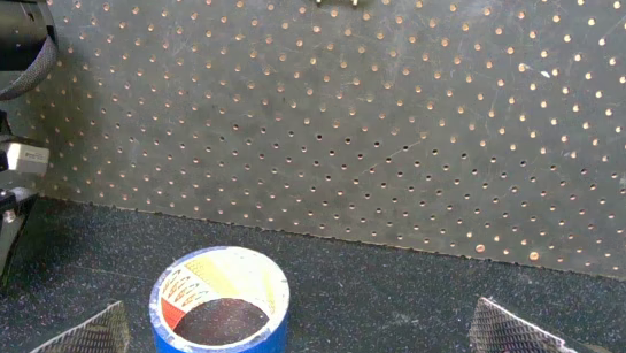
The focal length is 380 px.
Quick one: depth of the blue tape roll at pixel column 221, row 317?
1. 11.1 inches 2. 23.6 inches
1
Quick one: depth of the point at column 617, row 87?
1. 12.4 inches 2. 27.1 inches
1
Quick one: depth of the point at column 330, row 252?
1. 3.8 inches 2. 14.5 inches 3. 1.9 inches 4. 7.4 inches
2
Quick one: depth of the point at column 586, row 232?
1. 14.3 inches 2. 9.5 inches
1
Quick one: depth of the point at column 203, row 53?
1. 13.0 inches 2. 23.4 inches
1
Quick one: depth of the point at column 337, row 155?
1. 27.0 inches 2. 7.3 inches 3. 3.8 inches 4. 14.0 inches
4
